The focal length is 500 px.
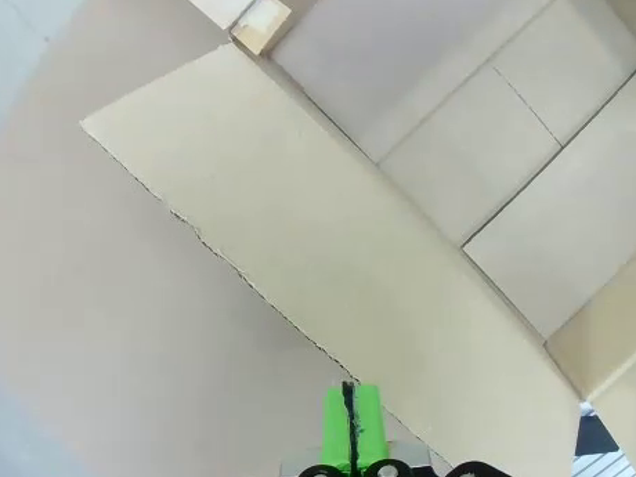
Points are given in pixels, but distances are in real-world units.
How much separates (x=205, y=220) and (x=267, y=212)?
3.5cm

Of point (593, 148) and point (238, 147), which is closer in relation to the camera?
point (238, 147)

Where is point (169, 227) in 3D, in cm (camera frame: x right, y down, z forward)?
(-13.0, -1.1, 42.5)

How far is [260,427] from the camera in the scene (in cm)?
46.9

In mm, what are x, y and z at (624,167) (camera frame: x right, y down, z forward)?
(262, -64, 372)

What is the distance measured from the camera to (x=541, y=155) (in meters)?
0.38

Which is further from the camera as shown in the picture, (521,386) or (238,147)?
(521,386)

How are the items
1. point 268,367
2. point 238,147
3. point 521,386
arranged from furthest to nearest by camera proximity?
1. point 268,367
2. point 521,386
3. point 238,147

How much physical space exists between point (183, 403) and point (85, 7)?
38.9 cm

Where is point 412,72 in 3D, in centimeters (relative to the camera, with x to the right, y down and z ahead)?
(7.4, -13.0, 37.4)

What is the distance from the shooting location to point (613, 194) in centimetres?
37.9

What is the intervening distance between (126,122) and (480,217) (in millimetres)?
293

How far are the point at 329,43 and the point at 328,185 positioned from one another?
0.16 metres

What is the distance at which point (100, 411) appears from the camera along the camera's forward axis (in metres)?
0.48

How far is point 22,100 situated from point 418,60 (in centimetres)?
35.7

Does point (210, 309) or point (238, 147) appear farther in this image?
point (210, 309)

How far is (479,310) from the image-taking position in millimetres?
299

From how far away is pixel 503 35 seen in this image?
36.0 cm

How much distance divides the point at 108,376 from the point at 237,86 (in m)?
0.35

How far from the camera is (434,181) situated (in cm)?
39.4

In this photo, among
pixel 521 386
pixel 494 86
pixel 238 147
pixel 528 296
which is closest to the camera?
pixel 238 147

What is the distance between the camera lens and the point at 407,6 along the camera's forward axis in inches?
14.21

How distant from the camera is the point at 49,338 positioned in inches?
18.43
